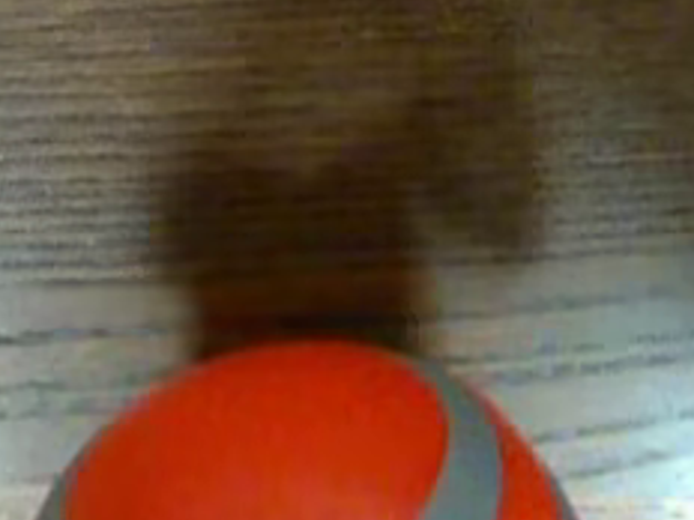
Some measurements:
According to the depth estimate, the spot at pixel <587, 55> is 11.0 cm from the camera.
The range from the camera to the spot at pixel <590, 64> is 11.0 cm.
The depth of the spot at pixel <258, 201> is 11.7 cm.
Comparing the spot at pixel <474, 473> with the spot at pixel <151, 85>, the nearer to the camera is the spot at pixel <474, 473>.
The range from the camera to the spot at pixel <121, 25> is 10.9 cm.
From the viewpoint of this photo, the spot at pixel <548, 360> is 12.5 cm away.
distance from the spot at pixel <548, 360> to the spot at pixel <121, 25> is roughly 6.7 cm
